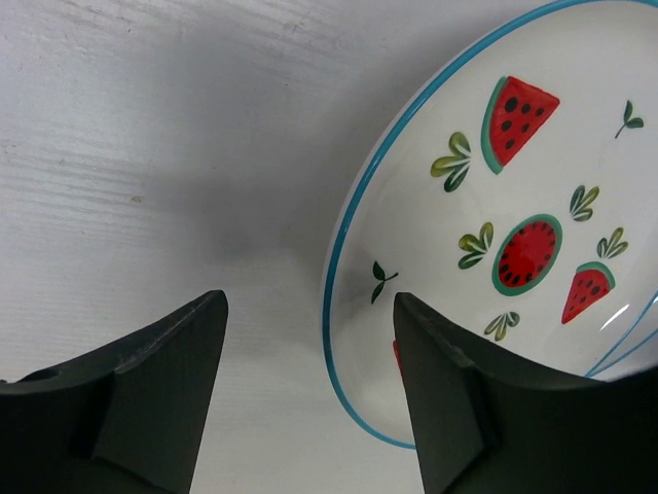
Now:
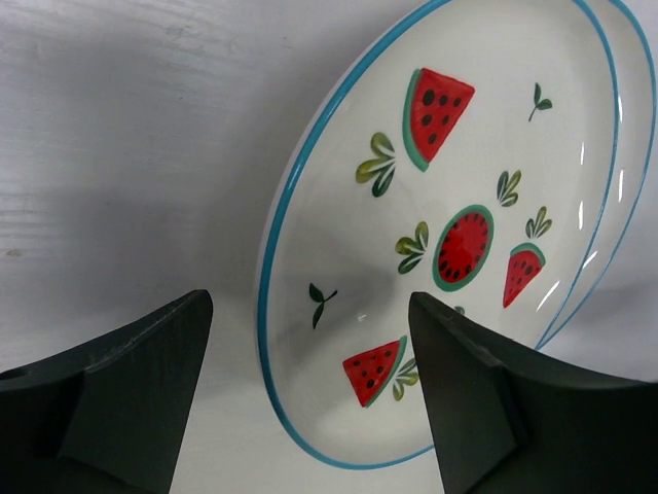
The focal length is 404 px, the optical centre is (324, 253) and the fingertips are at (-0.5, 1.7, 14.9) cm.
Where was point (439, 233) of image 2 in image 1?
[504, 236]
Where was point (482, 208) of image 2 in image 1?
[552, 219]
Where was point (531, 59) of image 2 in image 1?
[625, 75]
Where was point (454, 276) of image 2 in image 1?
[514, 281]
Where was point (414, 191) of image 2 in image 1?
[485, 192]
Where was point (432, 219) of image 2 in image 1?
[498, 222]
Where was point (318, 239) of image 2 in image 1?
[388, 223]
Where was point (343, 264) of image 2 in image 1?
[407, 250]
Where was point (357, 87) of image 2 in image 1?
[442, 89]
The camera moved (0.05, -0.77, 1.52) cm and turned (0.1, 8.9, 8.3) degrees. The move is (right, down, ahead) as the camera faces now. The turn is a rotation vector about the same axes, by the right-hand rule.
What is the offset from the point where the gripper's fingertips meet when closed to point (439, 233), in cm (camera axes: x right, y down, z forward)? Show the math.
Match in image 1: (504, 236)
Lens distortion: small
Corrected for the turn = (504, 236) rotated by (-0.1, -8.9, -8.3) degrees = (429, 218)
Parallax in y = 218 - 233 = -15 px
Pixels from centre = 218 - 253 = -35 px
Depth = (focal length * move down - pixels from centre * move ahead) / parallax = (404 * (-0.77) - (-35) * 1.52) / (-15) = (-311.08 - (-53.2)) / (-15) = -257.88 / (-15) = 17.2 cm
Right of the camera = (x - centre x) * depth / focal length = (439 - 324) * 17.2 / 404 = 4.9 cm
Down from the camera = (y - centre y) * depth / focal length = (233 - 253) * 17.2 / 404 = -0.9 cm
From the fingertips = (right, down, depth) - fingertips = (4.9, -0.9, 17.2) - (-0.5, 1.7, 14.9) = (5.4, -2.6, 2.3) cm
Between the fingers? no
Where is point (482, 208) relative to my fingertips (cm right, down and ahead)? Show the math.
Match in image 1: (552, 219)
Lens distortion: small, but the point shifts too little to triangulate reliably
Depth ≈ 18.4 cm
Right of the camera = (x - centre x) * depth / focal length = (482 - 324) * 18.4 / 404 = 7.2 cm
Down from the camera = (y - centre y) * depth / focal length = (208 - 253) * 18.4 / 404 = -2.0 cm
From the fingertips = (right, down, depth) - fingertips = (7.2, -2.0, 18.4) - (-0.5, 1.7, 14.9) = (7.7, -3.7, 3.5) cm
Between the fingers? no
